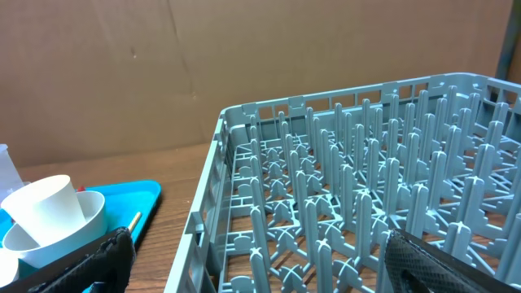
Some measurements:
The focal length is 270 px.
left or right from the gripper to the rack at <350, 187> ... right
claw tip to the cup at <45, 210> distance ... 36.2 centimeters
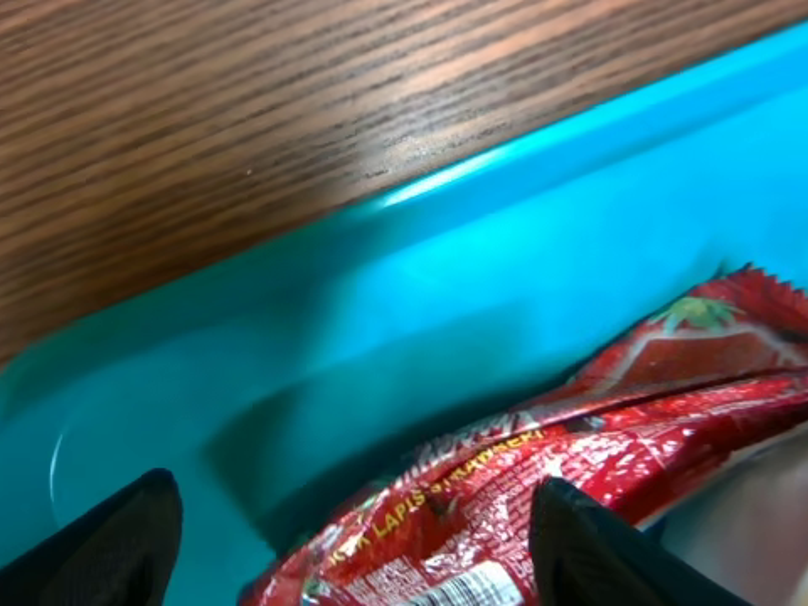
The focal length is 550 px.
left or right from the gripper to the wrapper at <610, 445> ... right
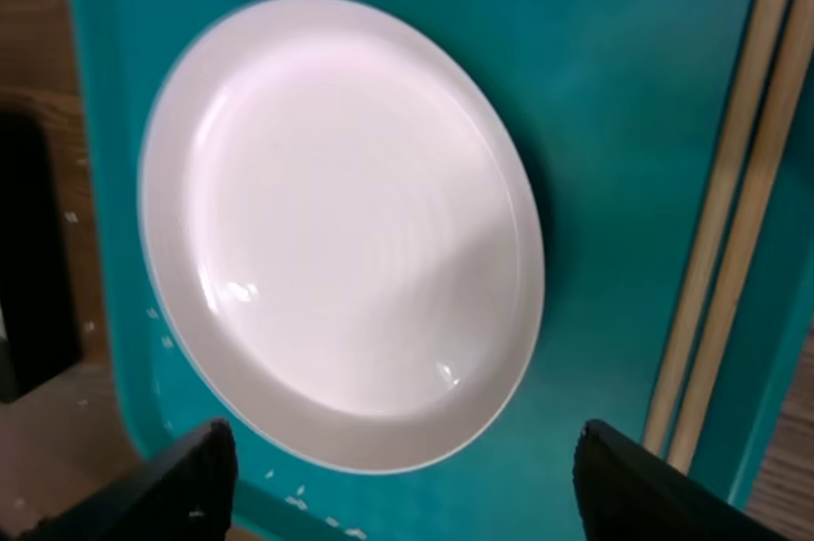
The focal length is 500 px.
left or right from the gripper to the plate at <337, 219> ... left
